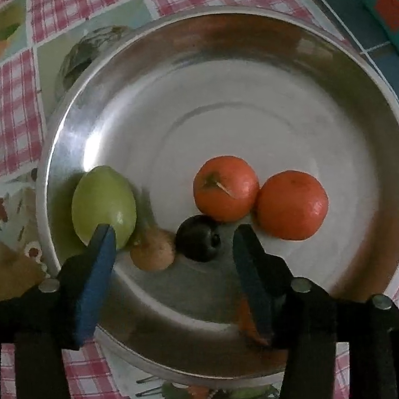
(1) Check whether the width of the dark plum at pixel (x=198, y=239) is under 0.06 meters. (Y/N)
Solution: Y
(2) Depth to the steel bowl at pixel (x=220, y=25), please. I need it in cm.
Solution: Maybe 18 centimeters.
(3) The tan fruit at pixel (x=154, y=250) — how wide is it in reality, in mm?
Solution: About 24 millimeters.
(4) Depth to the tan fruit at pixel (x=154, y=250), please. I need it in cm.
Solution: The camera is 15 centimeters from the tan fruit at pixel (x=154, y=250).
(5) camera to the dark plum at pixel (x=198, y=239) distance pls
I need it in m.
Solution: Somewhere near 0.15 meters.
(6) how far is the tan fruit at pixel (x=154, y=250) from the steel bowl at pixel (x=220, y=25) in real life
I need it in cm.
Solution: Just about 15 centimeters.
